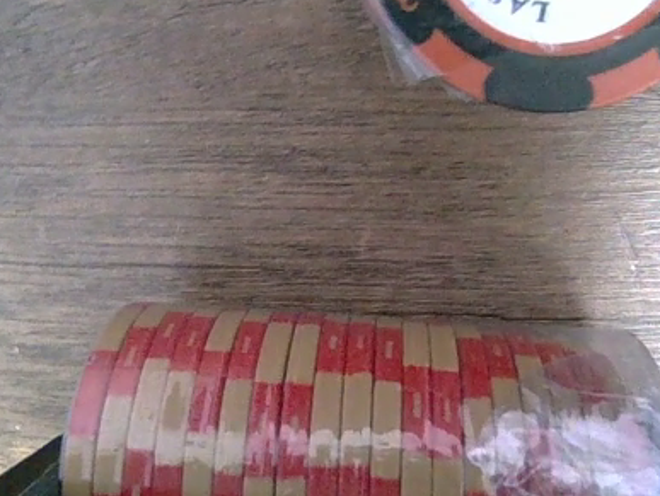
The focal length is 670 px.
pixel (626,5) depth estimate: 64mm
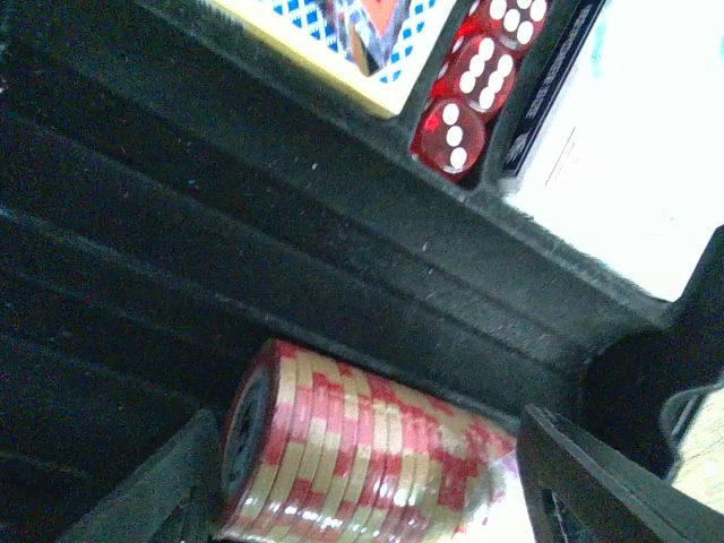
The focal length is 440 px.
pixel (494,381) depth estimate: 129mm
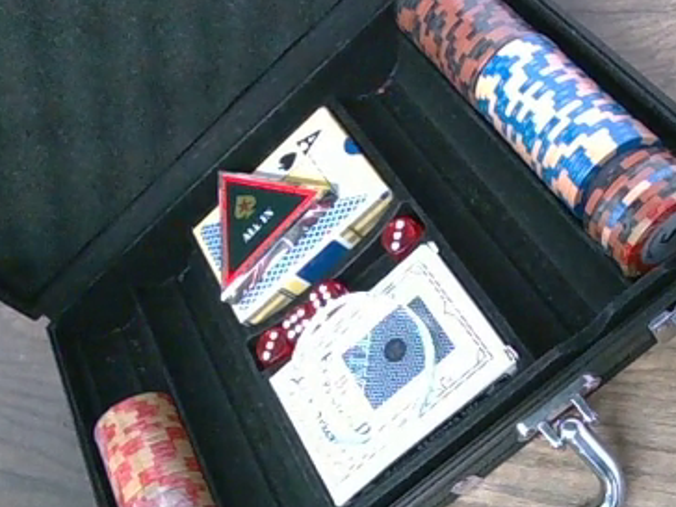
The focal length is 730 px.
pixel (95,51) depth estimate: 350mm
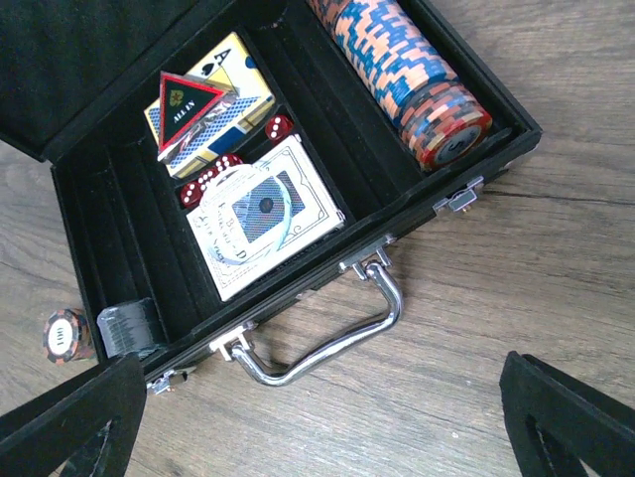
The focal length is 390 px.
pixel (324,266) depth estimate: 205mm
